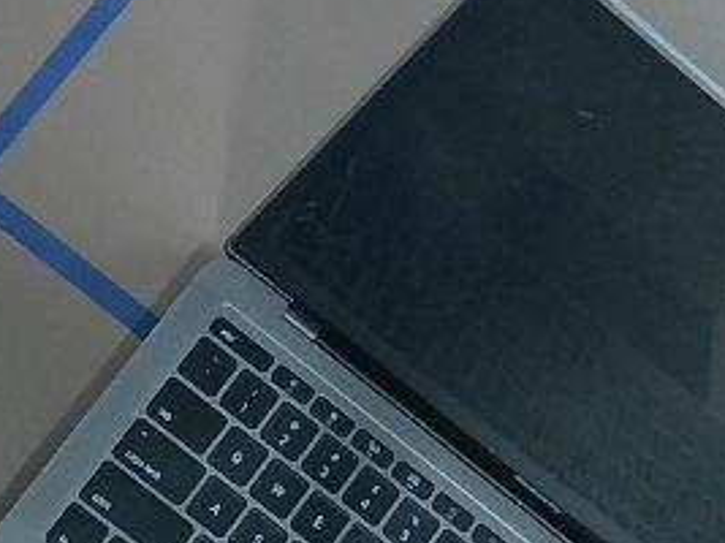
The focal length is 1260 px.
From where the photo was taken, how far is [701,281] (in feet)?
1.151

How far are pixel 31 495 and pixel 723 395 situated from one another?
236 millimetres

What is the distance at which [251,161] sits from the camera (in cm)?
47.4

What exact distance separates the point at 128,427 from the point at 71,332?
0.133 feet

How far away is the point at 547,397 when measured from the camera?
0.435 m

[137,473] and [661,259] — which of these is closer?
[661,259]

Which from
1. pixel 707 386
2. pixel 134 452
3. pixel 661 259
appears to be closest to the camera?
pixel 661 259

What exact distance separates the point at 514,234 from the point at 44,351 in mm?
182

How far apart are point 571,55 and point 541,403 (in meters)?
0.162

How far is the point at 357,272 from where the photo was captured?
1.424 feet

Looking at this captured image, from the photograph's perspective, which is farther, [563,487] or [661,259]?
[563,487]

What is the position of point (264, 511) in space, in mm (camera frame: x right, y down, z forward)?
(-36, 88, 463)

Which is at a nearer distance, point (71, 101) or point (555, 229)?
point (555, 229)

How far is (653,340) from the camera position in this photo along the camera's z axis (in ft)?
1.254

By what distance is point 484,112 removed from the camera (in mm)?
341

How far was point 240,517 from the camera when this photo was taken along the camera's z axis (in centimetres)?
46.1

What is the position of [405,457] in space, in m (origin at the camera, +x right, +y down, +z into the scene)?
(0.016, 0.069, 0.476)

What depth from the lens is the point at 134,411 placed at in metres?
0.454

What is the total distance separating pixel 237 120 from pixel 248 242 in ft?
0.170

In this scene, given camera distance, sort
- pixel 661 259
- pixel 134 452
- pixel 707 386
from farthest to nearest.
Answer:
pixel 134 452, pixel 707 386, pixel 661 259

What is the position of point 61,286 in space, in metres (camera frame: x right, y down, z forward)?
(-0.110, 0.006, 0.456)

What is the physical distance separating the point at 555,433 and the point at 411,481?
0.060 m

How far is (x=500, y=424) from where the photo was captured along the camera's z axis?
0.465m
